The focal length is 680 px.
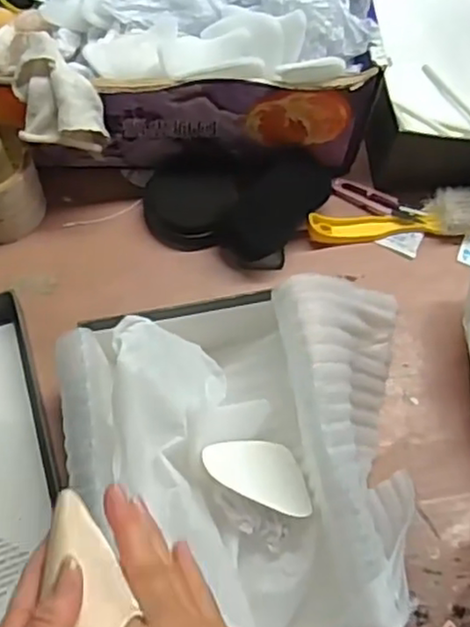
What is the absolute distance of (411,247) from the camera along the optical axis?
2.229 feet

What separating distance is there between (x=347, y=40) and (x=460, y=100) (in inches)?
7.90

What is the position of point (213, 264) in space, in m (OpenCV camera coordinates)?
(-0.022, -0.049, 0.669)

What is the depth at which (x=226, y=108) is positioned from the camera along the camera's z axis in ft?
2.027

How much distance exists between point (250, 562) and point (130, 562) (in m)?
0.158

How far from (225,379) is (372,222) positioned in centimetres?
24.3

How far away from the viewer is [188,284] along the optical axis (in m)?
0.651

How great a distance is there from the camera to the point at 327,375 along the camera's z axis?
486mm

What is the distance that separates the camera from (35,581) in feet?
1.211

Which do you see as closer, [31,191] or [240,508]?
[240,508]

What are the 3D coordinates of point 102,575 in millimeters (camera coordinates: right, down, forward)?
(-72, 141, 384)

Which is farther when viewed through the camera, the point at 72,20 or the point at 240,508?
the point at 72,20

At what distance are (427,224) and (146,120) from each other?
299 mm

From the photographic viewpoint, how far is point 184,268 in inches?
25.97

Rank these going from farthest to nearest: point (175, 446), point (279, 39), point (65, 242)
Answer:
1. point (65, 242)
2. point (279, 39)
3. point (175, 446)

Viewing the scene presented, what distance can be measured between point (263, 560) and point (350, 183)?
0.382 m

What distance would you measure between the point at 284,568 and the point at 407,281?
0.996ft

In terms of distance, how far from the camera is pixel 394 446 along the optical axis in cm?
59.4

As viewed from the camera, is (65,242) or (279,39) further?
(65,242)

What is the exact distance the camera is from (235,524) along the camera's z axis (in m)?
0.512

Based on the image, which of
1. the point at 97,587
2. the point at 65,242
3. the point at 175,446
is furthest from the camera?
the point at 65,242

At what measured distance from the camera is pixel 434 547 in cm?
55.9

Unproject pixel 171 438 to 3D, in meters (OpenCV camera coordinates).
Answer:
(-0.044, 0.086, 0.483)
